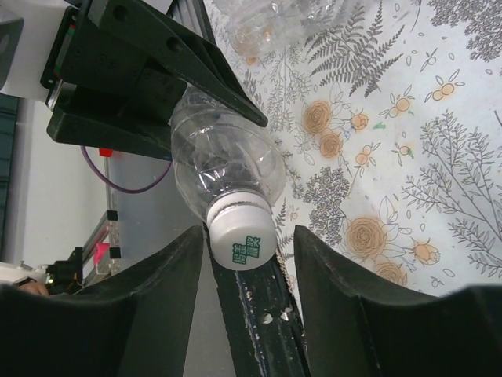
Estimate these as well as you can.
[request] How far back from the lens is the white cap located at <239, 221>, in inches? Number only.
[reply] 5.0
[request] How far back from the lens is the bottle located at <229, 164>, in inches? Number only.
[reply] 6.1
[request] Sighting down the gripper, is the bottle located at <229, 164> within 1.7 in of that line? Reply YES or NO.
[reply] YES.
